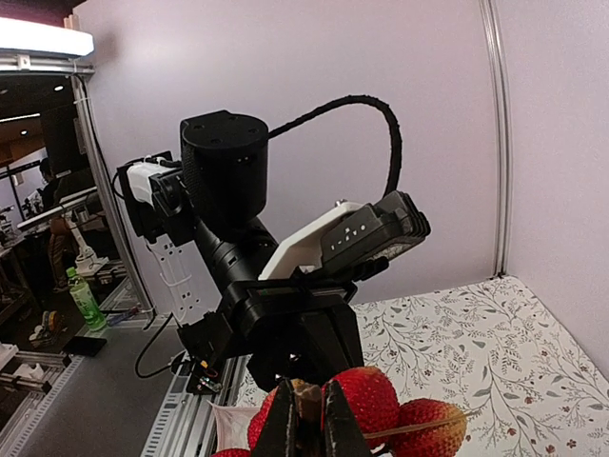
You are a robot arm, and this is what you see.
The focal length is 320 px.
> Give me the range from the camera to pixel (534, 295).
Roughly 65.5 cm.
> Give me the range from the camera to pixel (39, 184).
Roughly 304.2 cm.
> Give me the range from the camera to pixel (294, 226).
Roughly 78.7 cm.
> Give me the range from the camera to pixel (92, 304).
Roughly 83.0 cm.
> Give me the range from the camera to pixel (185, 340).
Roughly 57.9 cm.
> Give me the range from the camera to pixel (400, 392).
Roughly 51.4 cm.
